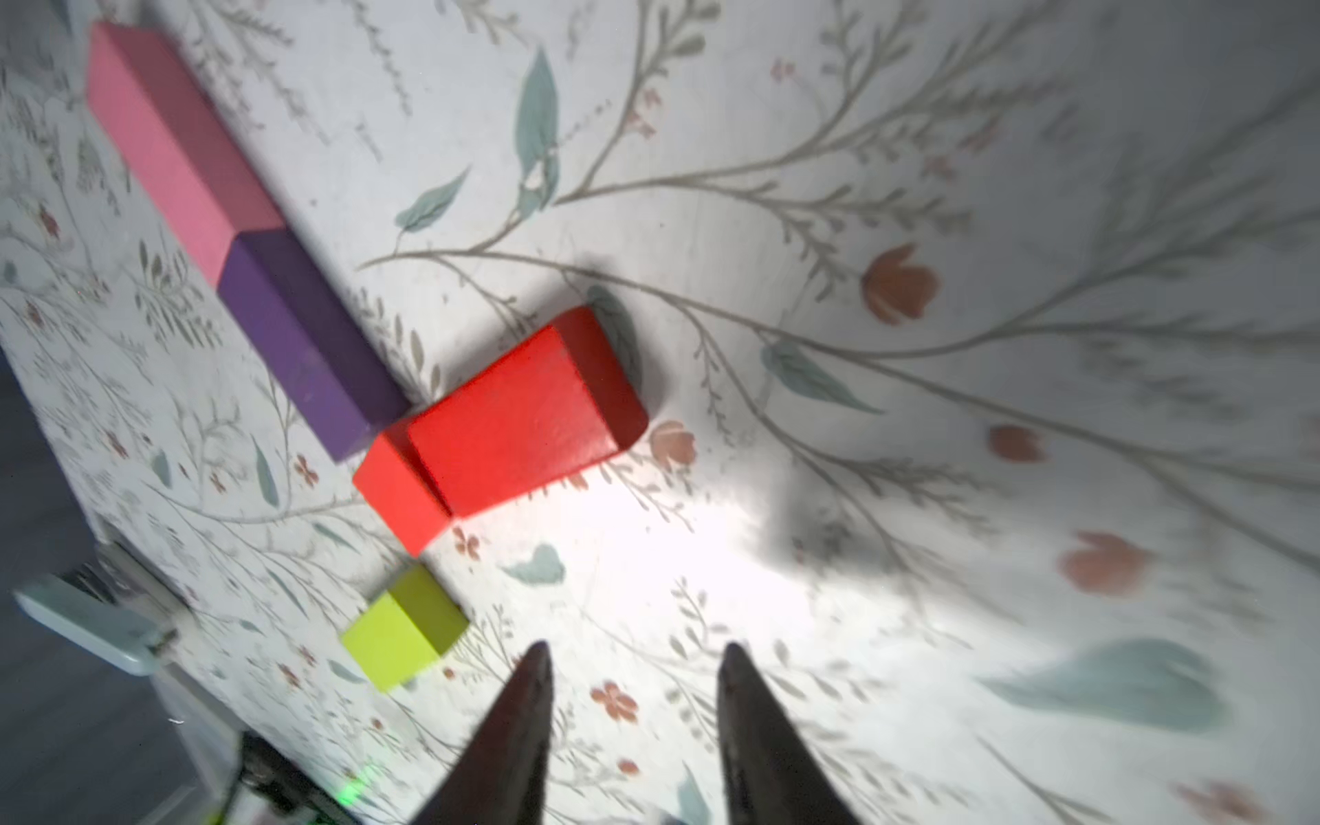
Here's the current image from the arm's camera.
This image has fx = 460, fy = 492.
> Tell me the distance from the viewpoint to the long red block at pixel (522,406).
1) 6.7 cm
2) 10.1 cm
2)
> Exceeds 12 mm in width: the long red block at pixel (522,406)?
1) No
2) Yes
2)
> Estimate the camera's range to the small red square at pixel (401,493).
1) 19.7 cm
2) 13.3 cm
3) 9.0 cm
2)
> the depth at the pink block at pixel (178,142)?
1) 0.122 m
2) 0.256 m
1)
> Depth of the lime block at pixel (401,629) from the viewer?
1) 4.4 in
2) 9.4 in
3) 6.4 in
3)
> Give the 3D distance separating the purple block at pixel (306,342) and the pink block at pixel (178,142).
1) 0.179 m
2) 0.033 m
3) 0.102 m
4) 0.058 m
4)
